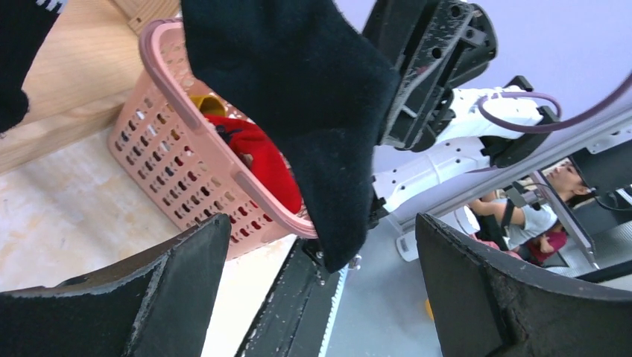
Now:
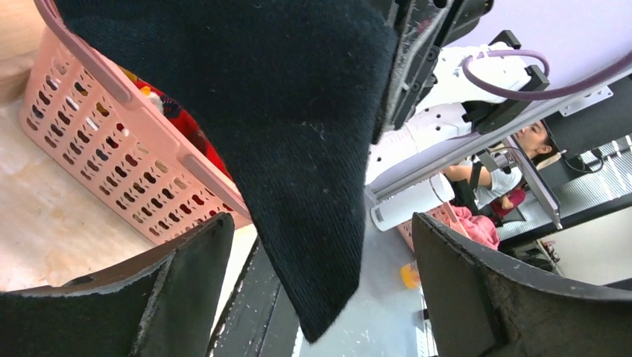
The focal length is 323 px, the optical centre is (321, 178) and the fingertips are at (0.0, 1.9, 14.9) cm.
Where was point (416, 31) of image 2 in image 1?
[415, 73]
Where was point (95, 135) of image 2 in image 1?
[166, 155]
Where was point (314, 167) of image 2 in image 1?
[336, 154]
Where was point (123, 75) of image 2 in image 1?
[195, 107]
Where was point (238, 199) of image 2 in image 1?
[277, 210]
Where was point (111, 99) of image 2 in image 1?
[184, 126]
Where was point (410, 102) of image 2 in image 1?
[418, 126]
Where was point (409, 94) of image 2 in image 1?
[417, 120]
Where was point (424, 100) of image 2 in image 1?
[443, 133]
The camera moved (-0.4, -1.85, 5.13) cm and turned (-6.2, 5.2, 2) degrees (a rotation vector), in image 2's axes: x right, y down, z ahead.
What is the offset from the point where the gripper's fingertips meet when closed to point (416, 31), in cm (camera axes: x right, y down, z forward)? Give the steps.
In image 1: (415, 73)
Lens distortion: small
Without the rotation = (415, 73) rotated by (6.2, -5.2, -2) degrees = (383, 33)
Shift in x = 383 - 416 = -33 px
Pixels from centre = 383 - 321 = 62 px
Depth = (focal length * move right - pixels from centre * move ahead) / shift = (323 * (-0.4) - 62 * 5.13) / (-33) = (-129.2 - 318.06) / (-33) = -447.26 / (-33) = 13.6 cm
Right of the camera = (x - centre x) * depth / focal length = (416 - 321) * 13.6 / 323 = 4.0 cm
Down from the camera = (y - centre y) * depth / focal length = (31 - 178) * 13.6 / 323 = -6.2 cm
From the fingertips = (right, down, depth) - fingertips = (4.0, -6.2, 13.6) - (0.0, 1.9, 14.9) = (4.0, -8.1, -1.3) cm
Between the fingers? no
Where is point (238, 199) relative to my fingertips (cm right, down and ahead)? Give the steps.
In image 1: (277, 210)
Lens distortion: small
Without the rotation = (277, 210) rotated by (6.2, -5.2, -2) degrees = (248, 177)
Shift in y = 177 - 199 = -22 px
Pixels from centre = 177 - 178 = -1 px
Depth = (focal length * move down - pixels from centre * move ahead) / shift = (323 * (-1.85) - (-1) * 5.13) / (-22) = (-597.55 - (-5.13)) / (-22) = -592.42 / (-22) = 26.9 cm
Right of the camera = (x - centre x) * depth / focal length = (238 - 321) * 26.9 / 323 = -6.9 cm
Down from the camera = (y - centre y) * depth / focal length = (199 - 178) * 26.9 / 323 = 1.7 cm
From the fingertips = (right, down, depth) - fingertips = (-6.9, 1.7, 26.9) - (0.0, 1.9, 14.9) = (-6.9, -0.2, 12.0) cm
Between the fingers? no
